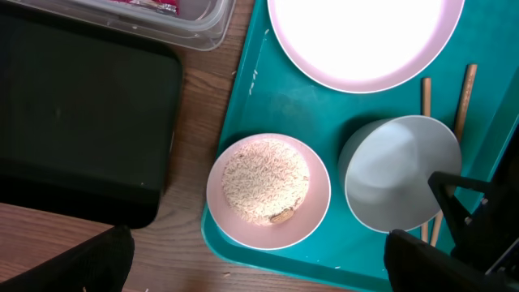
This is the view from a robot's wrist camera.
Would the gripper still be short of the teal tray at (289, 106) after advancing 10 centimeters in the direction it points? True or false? true
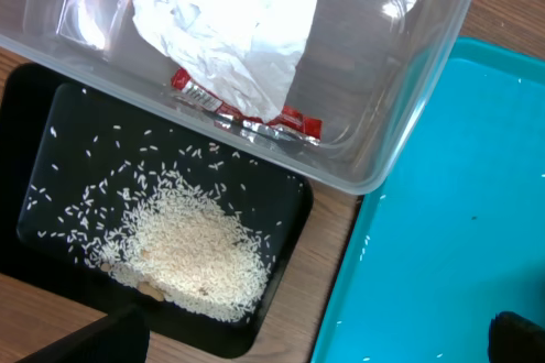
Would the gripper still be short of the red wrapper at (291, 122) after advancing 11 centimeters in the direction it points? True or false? true
